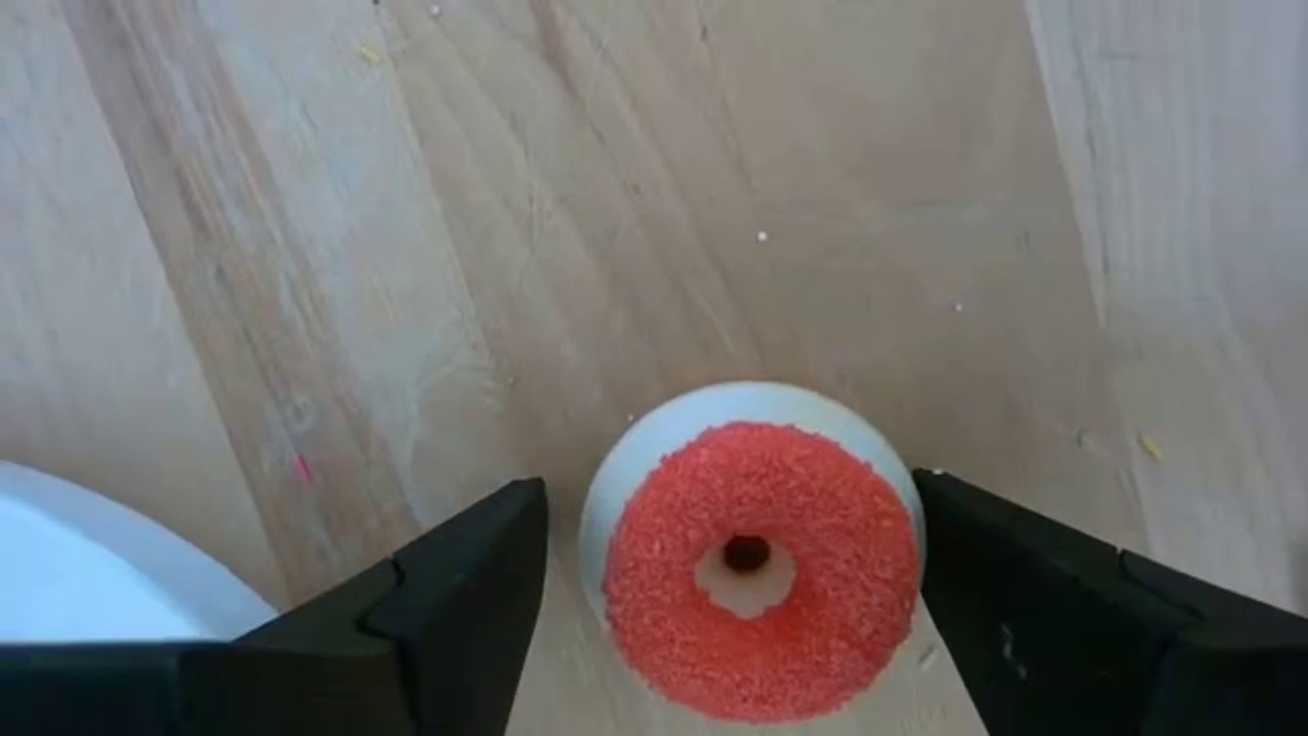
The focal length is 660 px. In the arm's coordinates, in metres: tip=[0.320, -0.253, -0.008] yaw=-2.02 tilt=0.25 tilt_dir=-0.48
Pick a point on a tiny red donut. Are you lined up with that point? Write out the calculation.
Tiny red donut: at (744, 563)
Where the gripper would land: (720, 489)
Offset right in the image ~ 0.002 m
Offset up in the image ~ -0.007 m
Image right, in the arm's axes = (cos(yaw), sin(yaw)) = (cos(-2.02), sin(-2.02)) = (-0.434, -0.901)
Image up, in the arm's axes = (-sin(yaw), cos(yaw)) = (0.901, -0.434)
Move = offset right * image right + offset up * image up = 0.002 * (-0.434, -0.901) + (-0.007) * (0.901, -0.434) = (-0.007, 0.001) m
Target = tip + move = (0.320, -0.253) + (-0.007, 0.001) = (0.313, -0.252) m
Length of the move = sqrt((-0.007)**2 + 0.001**2) = 0.007 m
Lined up (within 0.02 m)? 0.007 < 0.02, so yes
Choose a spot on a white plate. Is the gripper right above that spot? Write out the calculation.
White plate: at (80, 563)
Where the gripper would land: (720, 489)
Offset right in the image ~ -0.098 m
Offset up in the image ~ -0.008 m
Image right, in the arm's axes = (cos(yaw), sin(yaw)) = (cos(-2.02), sin(-2.02)) = (-0.434, -0.901)
Image up, in the arm's axes = (-sin(yaw), cos(yaw)) = (0.901, -0.434)
Move = offset right * image right + offset up * image up = -0.098 * (-0.434, -0.901) + (-0.008) * (0.901, -0.434) = (0.035, 0.092) m
Target = tip + move = (0.320, -0.253) + (0.035, 0.092) = (0.355, -0.161) m
Length of the move = sqrt(0.035**2 + 0.092**2) = 0.098 m
Lined up (within 0.02 m)? 0.098 >= 0.02, so no
